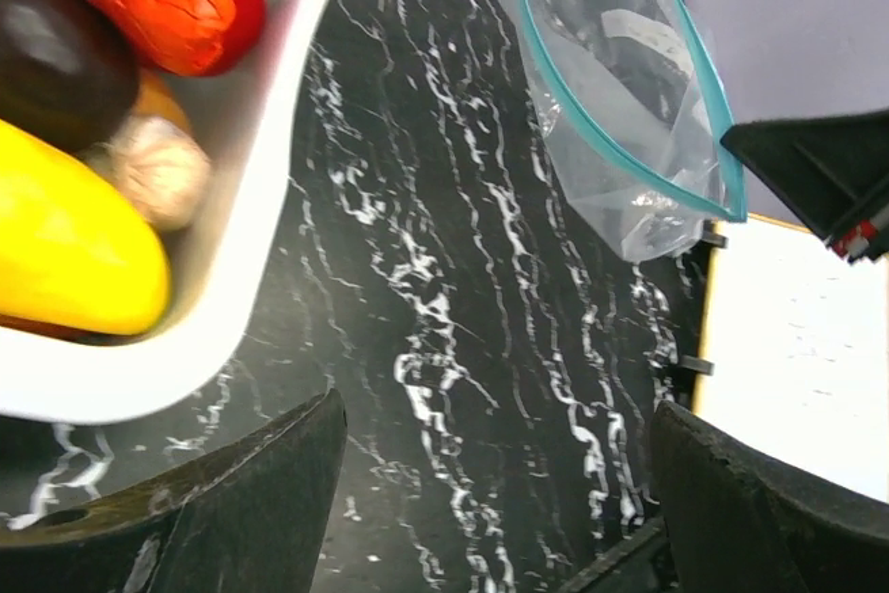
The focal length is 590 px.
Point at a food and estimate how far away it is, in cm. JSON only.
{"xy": [49, 251], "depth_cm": 17.8}
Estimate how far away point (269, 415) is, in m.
0.341
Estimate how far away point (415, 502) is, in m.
0.394
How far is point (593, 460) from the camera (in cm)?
51.0
